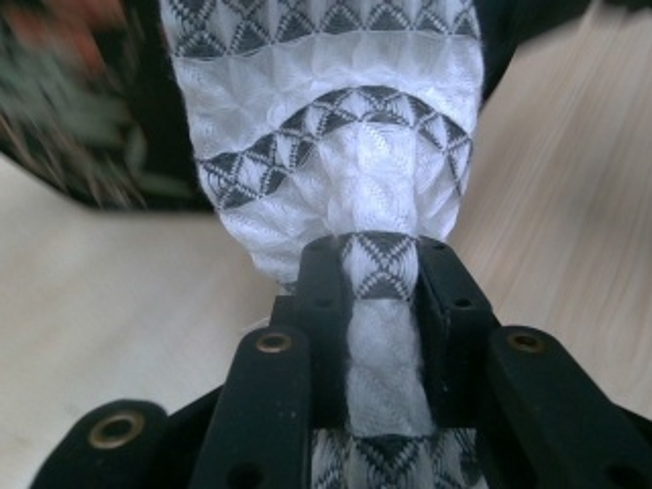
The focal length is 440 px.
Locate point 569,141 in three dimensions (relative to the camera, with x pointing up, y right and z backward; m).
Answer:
(0.057, 0.135, -0.243)

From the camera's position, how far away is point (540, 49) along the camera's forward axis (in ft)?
0.917

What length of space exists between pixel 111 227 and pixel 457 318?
0.150 meters

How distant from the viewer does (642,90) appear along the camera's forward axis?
27.7 centimetres

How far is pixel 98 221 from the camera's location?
0.176 metres

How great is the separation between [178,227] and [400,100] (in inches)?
4.68

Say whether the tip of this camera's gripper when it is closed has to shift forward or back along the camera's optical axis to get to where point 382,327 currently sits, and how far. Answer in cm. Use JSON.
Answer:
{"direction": "back", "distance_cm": 3.6}

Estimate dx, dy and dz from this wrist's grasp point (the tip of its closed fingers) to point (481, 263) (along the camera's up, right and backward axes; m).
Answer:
(-0.001, 0.058, -0.081)

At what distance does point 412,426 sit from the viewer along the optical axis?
73 millimetres

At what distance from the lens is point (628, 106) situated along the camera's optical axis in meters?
0.266

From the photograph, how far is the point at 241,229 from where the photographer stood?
97 millimetres

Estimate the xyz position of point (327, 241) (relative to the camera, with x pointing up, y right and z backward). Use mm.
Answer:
(1, 0, -93)

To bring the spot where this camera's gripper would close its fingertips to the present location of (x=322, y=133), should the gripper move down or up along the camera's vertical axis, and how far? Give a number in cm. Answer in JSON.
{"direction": "up", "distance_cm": 3.0}

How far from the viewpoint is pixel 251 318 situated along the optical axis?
0.549 ft

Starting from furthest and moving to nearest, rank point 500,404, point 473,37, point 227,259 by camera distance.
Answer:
1. point 227,259
2. point 473,37
3. point 500,404

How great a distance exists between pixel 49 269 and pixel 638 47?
0.375m

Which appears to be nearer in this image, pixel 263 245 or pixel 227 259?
pixel 263 245

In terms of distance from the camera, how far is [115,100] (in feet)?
0.450

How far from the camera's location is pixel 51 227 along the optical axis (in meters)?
0.171

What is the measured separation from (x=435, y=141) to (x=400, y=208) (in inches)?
0.80

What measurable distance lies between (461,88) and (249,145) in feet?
0.155

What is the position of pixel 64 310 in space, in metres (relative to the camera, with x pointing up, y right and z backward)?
(-0.024, -0.093, -0.158)

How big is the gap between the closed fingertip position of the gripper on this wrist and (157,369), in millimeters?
87

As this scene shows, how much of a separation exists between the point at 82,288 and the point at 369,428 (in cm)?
13.3

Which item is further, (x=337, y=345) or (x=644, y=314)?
(x=644, y=314)

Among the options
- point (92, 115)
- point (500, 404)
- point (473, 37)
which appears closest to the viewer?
point (500, 404)

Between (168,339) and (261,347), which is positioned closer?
(261,347)
